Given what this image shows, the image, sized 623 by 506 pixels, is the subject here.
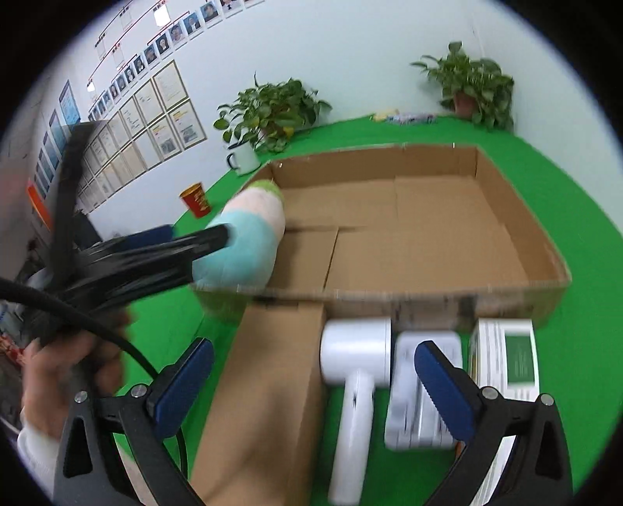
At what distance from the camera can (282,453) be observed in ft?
0.413

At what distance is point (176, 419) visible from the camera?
64mm

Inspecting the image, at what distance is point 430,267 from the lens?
267 mm

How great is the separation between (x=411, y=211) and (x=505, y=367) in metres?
0.279

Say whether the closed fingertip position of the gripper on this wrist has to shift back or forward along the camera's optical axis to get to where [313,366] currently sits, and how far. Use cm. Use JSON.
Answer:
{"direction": "forward", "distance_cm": 4.5}

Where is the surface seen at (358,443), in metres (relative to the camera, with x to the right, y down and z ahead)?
(0.033, 0.129, 0.139)

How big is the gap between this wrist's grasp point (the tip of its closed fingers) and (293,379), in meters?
0.063

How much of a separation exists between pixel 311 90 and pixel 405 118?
0.552 m

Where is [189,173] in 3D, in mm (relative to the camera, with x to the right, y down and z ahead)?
(-956, -726, 1570)

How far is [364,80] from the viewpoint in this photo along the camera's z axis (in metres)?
0.906

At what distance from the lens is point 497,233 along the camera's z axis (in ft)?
0.875

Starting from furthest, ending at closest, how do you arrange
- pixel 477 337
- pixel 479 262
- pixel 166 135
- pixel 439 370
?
pixel 166 135 > pixel 479 262 > pixel 477 337 > pixel 439 370

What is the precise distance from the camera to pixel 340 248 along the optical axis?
1.119 feet

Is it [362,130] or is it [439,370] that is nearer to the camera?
[439,370]

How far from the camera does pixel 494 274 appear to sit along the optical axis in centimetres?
22.5

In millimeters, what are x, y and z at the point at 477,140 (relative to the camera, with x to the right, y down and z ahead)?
(539, -415, 562)

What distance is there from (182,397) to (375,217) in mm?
355

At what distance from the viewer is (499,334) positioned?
154mm

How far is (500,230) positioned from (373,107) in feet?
3.482

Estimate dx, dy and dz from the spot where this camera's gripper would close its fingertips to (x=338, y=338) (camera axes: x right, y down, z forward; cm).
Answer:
(2.0, 2.1, 5.8)

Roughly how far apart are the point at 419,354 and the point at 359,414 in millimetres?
85

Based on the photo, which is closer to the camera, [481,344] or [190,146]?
[481,344]

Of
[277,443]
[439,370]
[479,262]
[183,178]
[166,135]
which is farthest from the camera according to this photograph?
[183,178]

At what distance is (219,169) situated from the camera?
59.14 inches

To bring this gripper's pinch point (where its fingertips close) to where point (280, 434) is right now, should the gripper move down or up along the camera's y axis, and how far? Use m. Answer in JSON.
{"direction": "down", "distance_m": 0.081}

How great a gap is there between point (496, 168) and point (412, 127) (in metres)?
0.637

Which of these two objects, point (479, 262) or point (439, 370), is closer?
point (439, 370)
